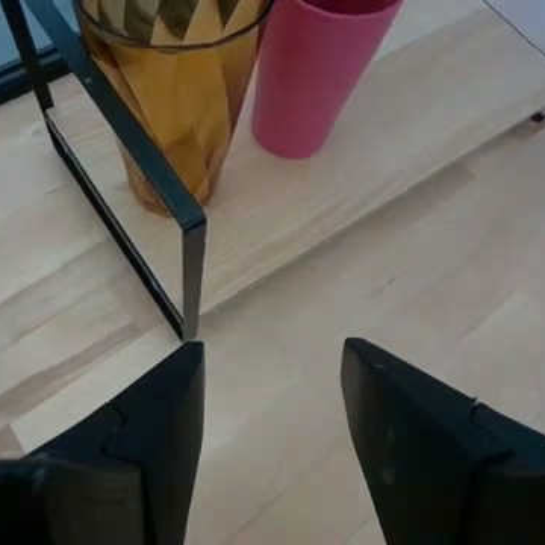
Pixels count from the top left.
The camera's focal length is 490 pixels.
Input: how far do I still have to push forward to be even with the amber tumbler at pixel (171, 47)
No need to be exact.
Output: approx. 0.11 m
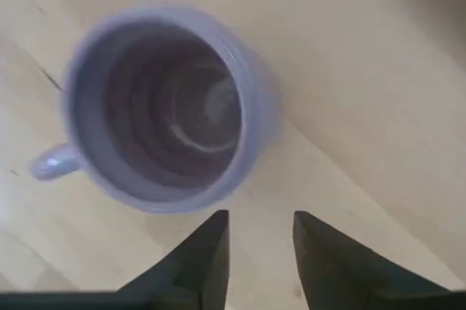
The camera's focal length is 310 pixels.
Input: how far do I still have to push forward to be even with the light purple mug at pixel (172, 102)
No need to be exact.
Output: approx. 0.10 m
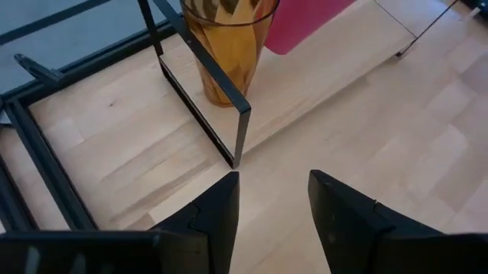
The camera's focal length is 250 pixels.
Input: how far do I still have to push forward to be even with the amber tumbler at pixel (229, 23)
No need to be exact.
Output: approx. 0.12 m
